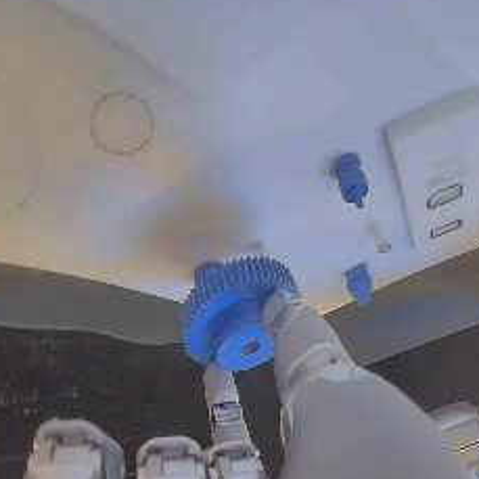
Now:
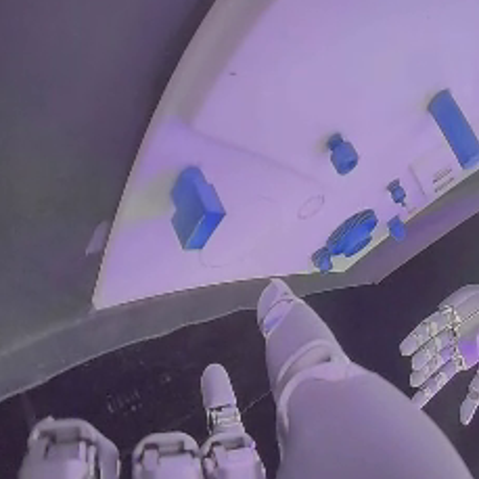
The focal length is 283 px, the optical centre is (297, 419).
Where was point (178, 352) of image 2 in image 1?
[98, 370]
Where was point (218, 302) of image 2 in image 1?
[40, 299]
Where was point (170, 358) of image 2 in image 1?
[86, 373]
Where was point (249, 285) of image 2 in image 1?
[87, 288]
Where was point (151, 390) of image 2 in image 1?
[55, 399]
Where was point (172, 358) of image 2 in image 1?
[89, 374]
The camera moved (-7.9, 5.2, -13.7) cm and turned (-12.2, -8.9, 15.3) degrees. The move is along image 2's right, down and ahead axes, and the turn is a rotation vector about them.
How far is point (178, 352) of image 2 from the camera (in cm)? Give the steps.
Same point in image 1: (98, 370)
Lens distortion: too large to triangulate
Depth by eye ≈ 80.4 cm
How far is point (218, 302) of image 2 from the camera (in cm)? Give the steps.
Same point in image 1: (40, 299)
Lens distortion: too large to triangulate
Depth by eye ≈ 28.6 cm
